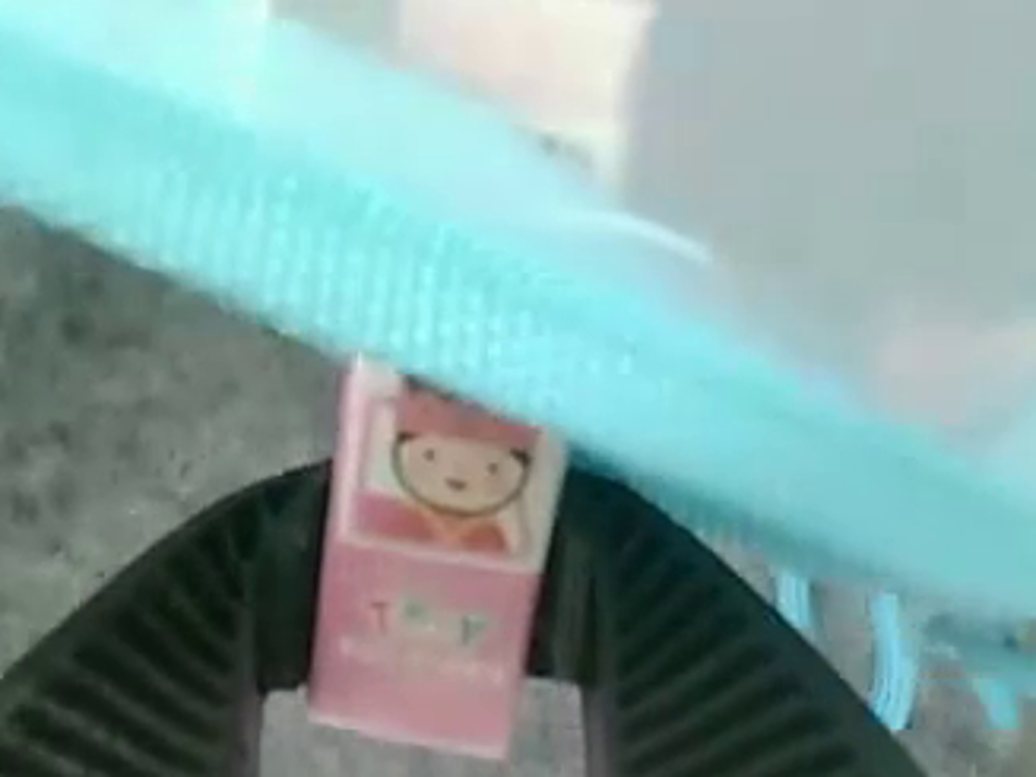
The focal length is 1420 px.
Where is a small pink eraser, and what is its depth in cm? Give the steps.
Pixel: (441, 502)
Edge pixels: (326, 540), (541, 582)
Size in pixels = sqrt((541 - 326)^2 + (582 - 540)^2) = 219 px
Physical size: about 1.8 cm
Depth = focal length * physical size / size in pixels = 1420 * 1.8 / 219 = 11.7 cm
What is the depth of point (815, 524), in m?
0.118
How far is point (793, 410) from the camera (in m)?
0.115
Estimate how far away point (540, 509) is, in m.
0.119
